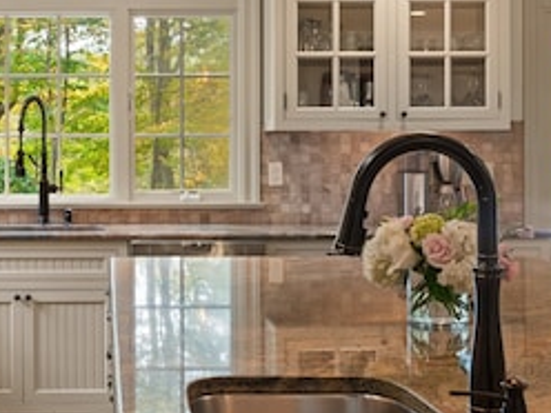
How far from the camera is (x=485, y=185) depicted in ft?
4.83

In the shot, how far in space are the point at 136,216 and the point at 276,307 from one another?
279 cm

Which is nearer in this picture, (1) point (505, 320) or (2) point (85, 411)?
(1) point (505, 320)

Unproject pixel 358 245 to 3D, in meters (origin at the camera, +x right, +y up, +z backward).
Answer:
(0.12, -0.06, -1.55)

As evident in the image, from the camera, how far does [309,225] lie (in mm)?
5172

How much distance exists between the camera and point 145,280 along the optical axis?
2.80 metres

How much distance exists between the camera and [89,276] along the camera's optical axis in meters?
4.53

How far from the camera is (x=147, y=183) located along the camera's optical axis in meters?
5.20

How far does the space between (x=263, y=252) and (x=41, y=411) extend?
3.98ft

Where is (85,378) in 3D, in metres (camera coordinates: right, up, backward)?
(-0.84, -0.76, -4.56)

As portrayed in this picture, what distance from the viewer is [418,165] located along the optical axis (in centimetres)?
514

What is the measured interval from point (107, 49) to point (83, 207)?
0.81 meters

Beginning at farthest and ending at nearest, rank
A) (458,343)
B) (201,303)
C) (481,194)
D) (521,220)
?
(521,220) > (201,303) > (458,343) > (481,194)

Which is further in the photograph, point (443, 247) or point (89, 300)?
point (89, 300)

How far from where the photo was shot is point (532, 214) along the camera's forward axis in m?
5.37

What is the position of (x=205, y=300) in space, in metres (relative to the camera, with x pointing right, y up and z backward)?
(-0.17, -0.22, -2.47)

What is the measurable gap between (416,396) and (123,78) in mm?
3750

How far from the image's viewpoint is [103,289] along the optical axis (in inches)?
179

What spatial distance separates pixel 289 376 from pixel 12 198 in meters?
3.65

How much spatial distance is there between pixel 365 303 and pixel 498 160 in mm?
2957

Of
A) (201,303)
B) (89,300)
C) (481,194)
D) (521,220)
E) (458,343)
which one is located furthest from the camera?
(521,220)

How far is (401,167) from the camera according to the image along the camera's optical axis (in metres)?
5.17
